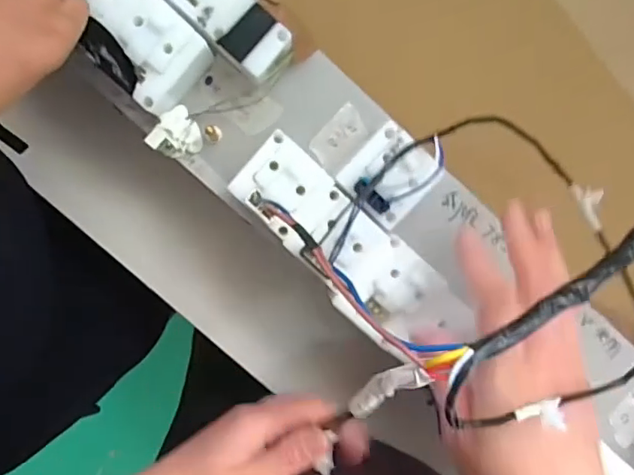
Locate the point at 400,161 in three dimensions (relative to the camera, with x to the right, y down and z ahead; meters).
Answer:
(0.044, -0.041, 0.300)

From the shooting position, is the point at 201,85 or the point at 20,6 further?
the point at 201,85

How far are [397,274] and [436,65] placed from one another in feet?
0.70

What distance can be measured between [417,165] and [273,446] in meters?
0.18

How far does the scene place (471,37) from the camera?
430 mm

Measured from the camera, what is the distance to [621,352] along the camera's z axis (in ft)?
1.21

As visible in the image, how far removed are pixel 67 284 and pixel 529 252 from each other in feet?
1.62

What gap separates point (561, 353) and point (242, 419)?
0.18 m

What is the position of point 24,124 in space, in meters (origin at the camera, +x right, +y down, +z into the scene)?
(-0.221, -0.085, 0.404)

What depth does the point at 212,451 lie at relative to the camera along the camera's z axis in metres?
0.31

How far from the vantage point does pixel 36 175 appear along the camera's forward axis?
410mm

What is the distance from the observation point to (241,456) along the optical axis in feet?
1.01

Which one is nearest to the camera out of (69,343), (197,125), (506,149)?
(197,125)

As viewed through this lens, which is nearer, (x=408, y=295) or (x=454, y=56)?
(x=408, y=295)

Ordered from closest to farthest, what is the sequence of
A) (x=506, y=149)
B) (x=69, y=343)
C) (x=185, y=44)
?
(x=185, y=44)
(x=506, y=149)
(x=69, y=343)

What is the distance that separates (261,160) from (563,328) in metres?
0.18

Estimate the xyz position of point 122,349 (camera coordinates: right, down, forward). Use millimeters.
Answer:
(-242, 139, 648)

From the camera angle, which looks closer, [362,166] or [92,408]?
[362,166]

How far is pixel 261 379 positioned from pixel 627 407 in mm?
268

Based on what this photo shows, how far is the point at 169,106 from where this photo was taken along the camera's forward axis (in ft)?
1.10

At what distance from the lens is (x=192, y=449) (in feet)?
1.03

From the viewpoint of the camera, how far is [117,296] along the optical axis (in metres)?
0.64

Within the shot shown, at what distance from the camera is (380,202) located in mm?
311
